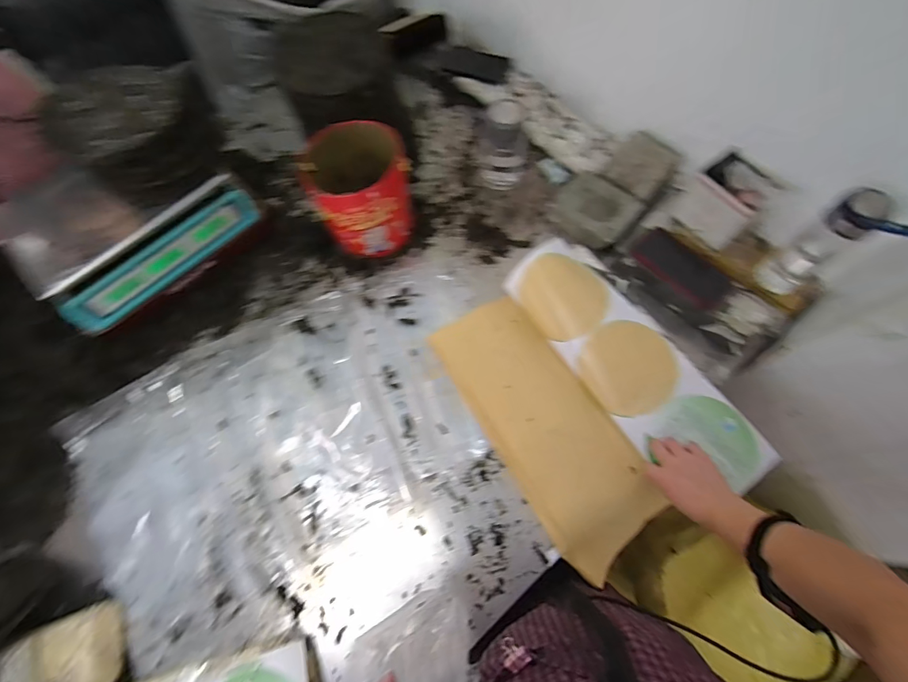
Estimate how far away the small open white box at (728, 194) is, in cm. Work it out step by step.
Opposite edges: (755, 163), (697, 238)
Physical span ≈ 16.2 cm
Apparent span = √((755 − 697)² + (238 − 163)²) = 95 px
Focal length ≈ 420 px
Depth = focal length × physical span / apparent span = 420 × 16.2 / 95 = 71.6 cm
